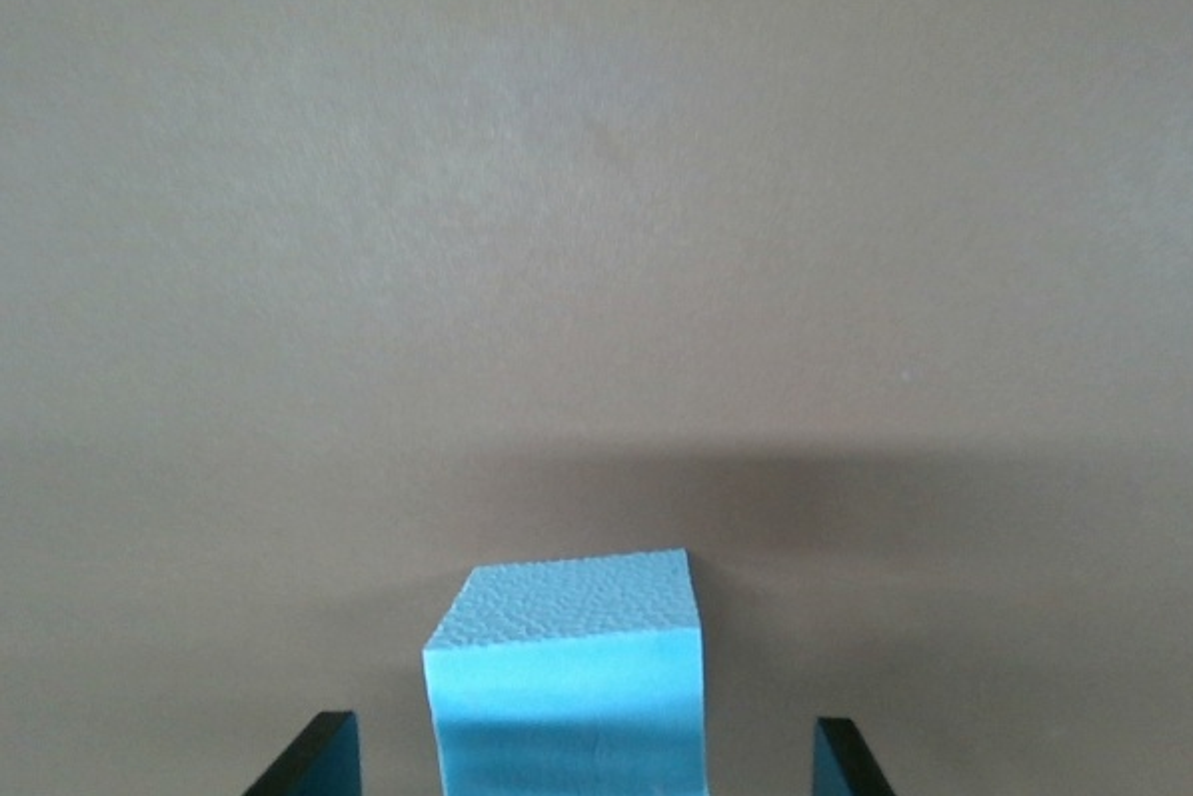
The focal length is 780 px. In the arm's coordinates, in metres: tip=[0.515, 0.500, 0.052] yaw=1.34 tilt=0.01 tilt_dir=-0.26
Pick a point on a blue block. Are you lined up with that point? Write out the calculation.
Blue block: pixel (574, 759)
Going straight down, the gripper lands at: (593, 732)
Error right in the image ≈ -0.004 m
Error up in the image ≈ -0.002 m
Image right, in the arm's axes = (cos(yaw), sin(yaw)) = (cos(1.34), sin(1.34)) = (0.229, 0.973)
Image up, in the arm's axes = (-sin(yaw), cos(yaw)) = (-0.973, 0.229)
Move = error right · image right + error up · image up = -0.004 · (0.229, 0.973) + (-0.002) · (-0.973, 0.229) = (0.001, -0.004) m
New position = tip + move = (0.515, 0.500) + (0.001, -0.004) = (0.516, 0.496) m
Distance to move = √(0.001² + (-0.004)²) = 0.004 m
Lined up (within 0.02 m)? 0.004 < 0.02, so yes
